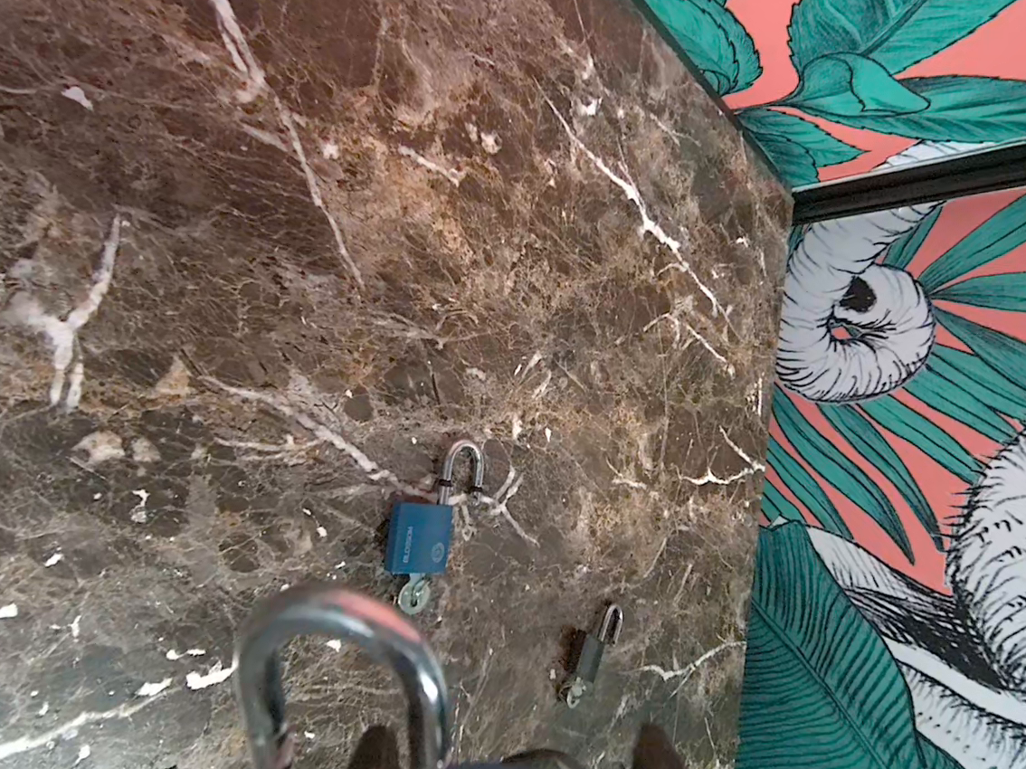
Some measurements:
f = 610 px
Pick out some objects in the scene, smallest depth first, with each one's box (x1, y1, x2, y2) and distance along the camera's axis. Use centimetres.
- small metal padlock: [385, 439, 484, 615], 32.5 cm
- small metal padlock: [563, 603, 622, 707], 44.0 cm

